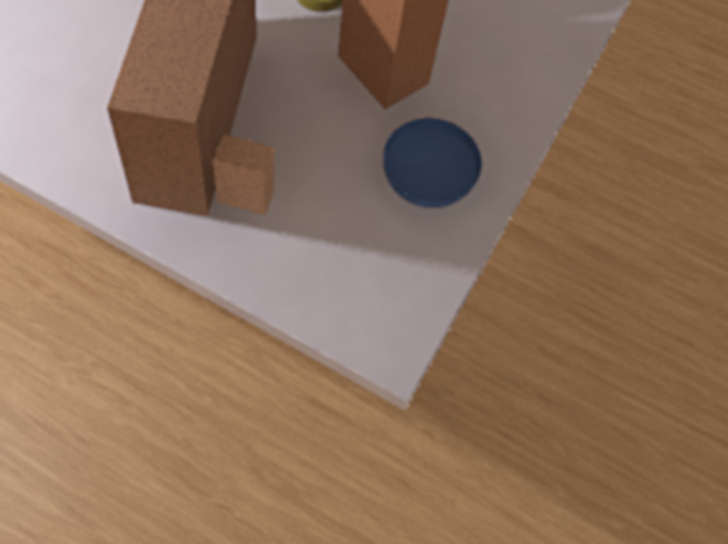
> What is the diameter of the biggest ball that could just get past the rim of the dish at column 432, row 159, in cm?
10.4cm
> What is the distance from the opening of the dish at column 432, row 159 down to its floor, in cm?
1.5cm
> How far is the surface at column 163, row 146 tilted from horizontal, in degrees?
90 deg
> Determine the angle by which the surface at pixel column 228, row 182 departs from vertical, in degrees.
0 deg
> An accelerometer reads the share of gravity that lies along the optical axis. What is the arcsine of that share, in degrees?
65 deg
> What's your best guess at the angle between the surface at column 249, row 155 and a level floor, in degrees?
1 deg
